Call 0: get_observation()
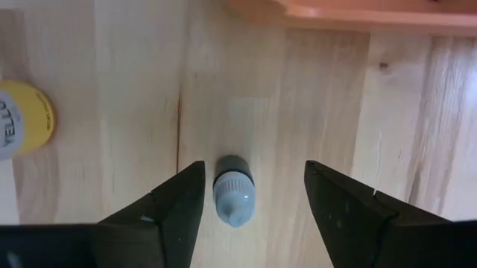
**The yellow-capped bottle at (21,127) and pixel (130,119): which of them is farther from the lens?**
Pixel (130,119) is further away.

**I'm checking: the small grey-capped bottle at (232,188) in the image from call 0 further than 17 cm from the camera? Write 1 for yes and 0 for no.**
0

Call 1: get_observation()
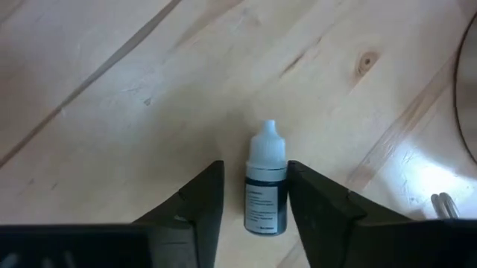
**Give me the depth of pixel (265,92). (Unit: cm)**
I'd say 11.3 cm.

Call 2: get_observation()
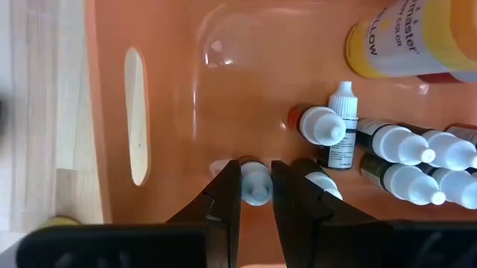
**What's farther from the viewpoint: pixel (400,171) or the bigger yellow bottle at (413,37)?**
Pixel (400,171) sits farther back.

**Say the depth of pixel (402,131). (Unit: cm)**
Approximately 11.3 cm.

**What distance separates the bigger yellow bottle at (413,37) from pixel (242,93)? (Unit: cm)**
Looks like 8.1 cm.

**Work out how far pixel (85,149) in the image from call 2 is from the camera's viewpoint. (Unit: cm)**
14.7 cm.

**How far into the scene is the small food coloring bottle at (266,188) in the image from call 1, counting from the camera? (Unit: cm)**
About 9.8 cm from the camera.

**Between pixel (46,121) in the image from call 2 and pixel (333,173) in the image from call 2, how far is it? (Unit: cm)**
Close to 17.6 cm.

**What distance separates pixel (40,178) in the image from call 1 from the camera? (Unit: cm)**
Pixel (40,178) in the image from call 1 sits about 9.3 cm away.

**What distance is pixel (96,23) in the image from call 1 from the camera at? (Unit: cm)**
The depth is 9.4 cm.

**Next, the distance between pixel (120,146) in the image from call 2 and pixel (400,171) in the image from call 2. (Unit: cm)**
12.5 cm or so.

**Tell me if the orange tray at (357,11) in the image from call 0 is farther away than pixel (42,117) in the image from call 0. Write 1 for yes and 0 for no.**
0

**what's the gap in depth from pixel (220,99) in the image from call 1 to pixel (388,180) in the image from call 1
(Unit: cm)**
I'd say 2.6 cm.

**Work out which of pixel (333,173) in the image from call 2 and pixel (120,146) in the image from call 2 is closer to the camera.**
Closer: pixel (120,146) in the image from call 2

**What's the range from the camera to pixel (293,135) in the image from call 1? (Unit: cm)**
The camera is 11.8 cm from pixel (293,135) in the image from call 1.

